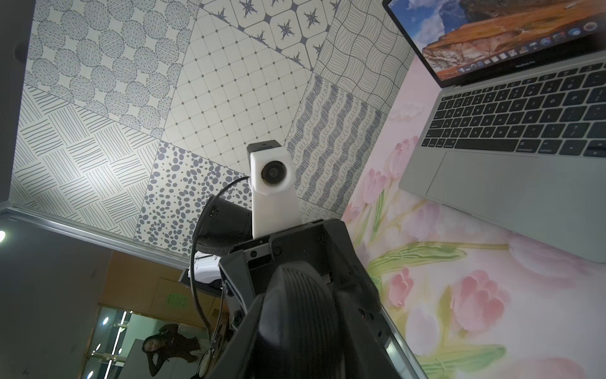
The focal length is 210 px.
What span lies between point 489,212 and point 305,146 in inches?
19.35

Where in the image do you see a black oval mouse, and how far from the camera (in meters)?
[302, 311], 0.071 meters

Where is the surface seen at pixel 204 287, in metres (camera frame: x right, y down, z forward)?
(-0.212, 0.213, 0.471)

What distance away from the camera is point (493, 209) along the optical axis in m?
0.286

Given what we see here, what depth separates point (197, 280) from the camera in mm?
450

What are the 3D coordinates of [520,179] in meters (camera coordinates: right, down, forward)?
(0.279, -0.006, 0.267)

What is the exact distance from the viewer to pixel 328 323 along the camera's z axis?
7.2 centimetres

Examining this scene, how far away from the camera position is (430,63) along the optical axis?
420 millimetres

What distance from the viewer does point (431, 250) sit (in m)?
0.358

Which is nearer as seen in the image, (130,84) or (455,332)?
(455,332)

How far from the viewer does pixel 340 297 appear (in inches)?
3.28

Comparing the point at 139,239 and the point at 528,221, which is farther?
the point at 139,239

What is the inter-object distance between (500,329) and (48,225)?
104.1 centimetres

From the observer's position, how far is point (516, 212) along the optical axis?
0.855 feet

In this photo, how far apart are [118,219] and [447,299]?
33.94 inches

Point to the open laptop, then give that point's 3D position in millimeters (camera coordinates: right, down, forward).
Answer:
(491, 183), at (270, -1, 299)

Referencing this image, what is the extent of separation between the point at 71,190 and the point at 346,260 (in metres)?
0.849

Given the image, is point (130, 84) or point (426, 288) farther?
point (130, 84)

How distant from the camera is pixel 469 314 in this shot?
0.277 m
